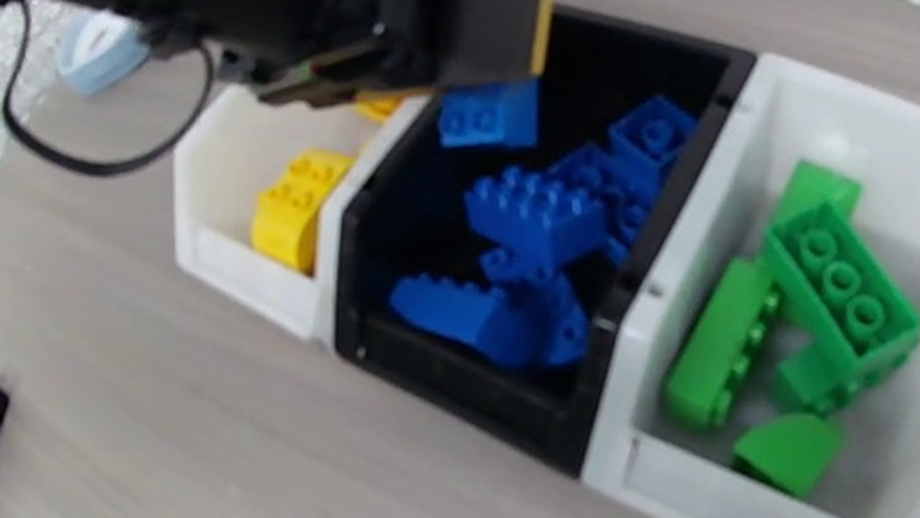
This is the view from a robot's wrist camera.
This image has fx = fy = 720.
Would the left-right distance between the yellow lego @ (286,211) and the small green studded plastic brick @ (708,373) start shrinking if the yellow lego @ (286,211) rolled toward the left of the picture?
no
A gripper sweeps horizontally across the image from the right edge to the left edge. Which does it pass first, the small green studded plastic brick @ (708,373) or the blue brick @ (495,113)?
the small green studded plastic brick
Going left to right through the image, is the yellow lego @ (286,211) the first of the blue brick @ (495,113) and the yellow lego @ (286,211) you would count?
yes
